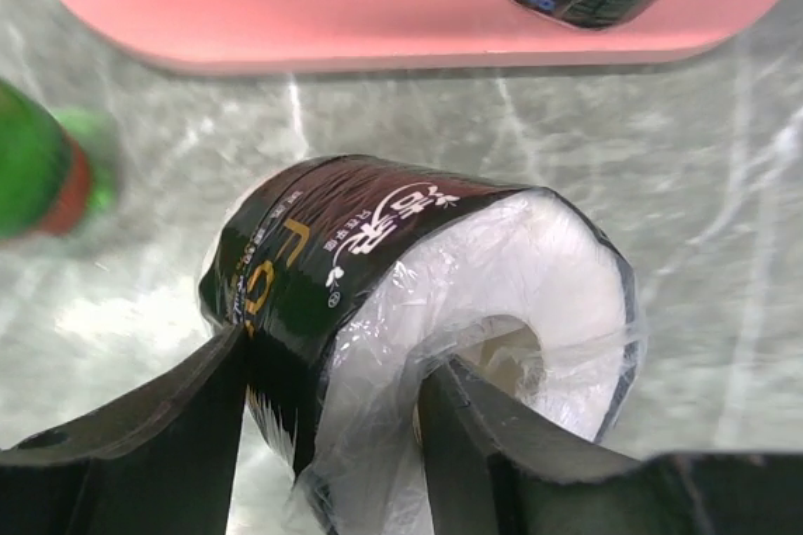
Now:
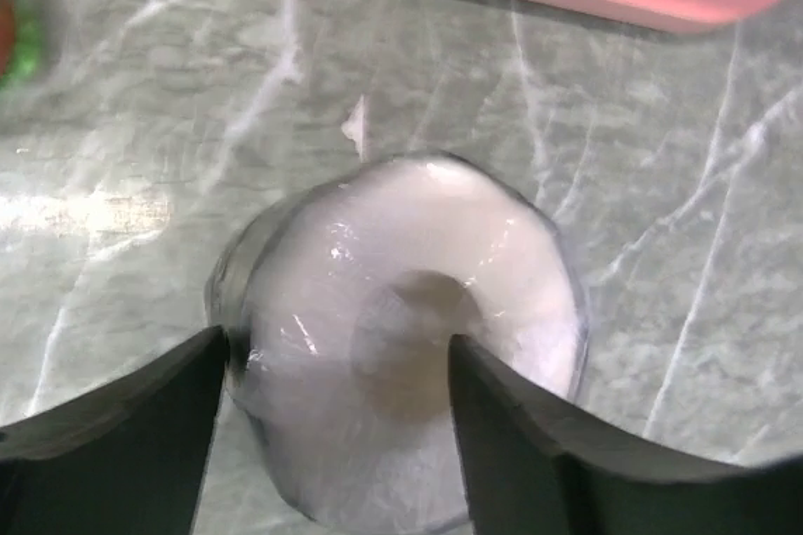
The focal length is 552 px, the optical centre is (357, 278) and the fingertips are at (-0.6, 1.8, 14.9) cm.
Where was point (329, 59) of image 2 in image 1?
[336, 151]
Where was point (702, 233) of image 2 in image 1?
[744, 247]
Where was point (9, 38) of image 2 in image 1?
[86, 184]
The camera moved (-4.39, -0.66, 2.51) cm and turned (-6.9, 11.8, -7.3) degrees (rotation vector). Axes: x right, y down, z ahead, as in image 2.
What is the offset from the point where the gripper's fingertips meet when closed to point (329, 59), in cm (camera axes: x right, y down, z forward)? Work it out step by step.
In image 1: (336, 151)
Lens distortion: small
Without the rotation = (336, 151) rotated by (6.9, -11.8, 7.3) degrees = (239, 65)
Shift in x = 239 - 329 = -90 px
Pixels from centre = 239 - 357 = -118 px
Depth = (focal length · move right - pixels from centre · move ahead) / shift = (552 · (-4.39) - (-118) · 2.51) / (-90) = (-2423.28 - (-296.18)) / (-90) = -2127.1 / (-90) = 23.6 cm
Right of the camera = (x - centre x) · depth / focal length = (329 - 357) · 23.6 / 552 = -1.2 cm
Down from the camera = (y - centre y) · depth / focal length = (59 - 278) · 23.6 / 552 = -9.4 cm
From the fingertips = (right, down, depth) - fingertips = (-1.2, -9.4, 23.6) - (-0.6, 1.8, 14.9) = (-0.6, -11.2, 8.7) cm
Would closing now pinch that exact spot? no
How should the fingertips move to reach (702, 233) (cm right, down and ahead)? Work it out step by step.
In image 1: (744, 247)
Lens distortion: small
Without the rotation = (744, 247) rotated by (6.9, -11.8, 7.3) degrees = (601, 225)
Shift in x = 601 - 702 = -101 px
Pixels from centre = 601 - 357 = 244 px
Depth = (focal length · move right - pixels from centre · move ahead) / shift = (552 · (-4.39) - 244 · 2.51) / (-101) = (-2423.28 - 612.44) / (-101) = -3035.72 / (-101) = 30.1 cm
Right of the camera ≈ 19.1 cm
Down from the camera ≈ -2.5 cm
From the fingertips = (right, down, depth) - fingertips = (19.1, -2.5, 30.1) - (-0.6, 1.8, 14.9) = (19.7, -4.3, 15.2) cm
Would closing now pinch that exact spot? no
